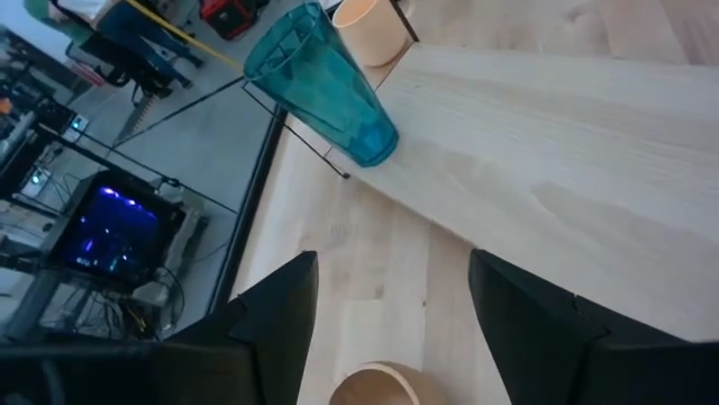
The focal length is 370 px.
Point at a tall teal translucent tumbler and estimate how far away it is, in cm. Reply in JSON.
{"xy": [300, 66], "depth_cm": 29.1}
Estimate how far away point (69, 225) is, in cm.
181.2
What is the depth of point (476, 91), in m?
0.370
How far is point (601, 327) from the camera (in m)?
0.062
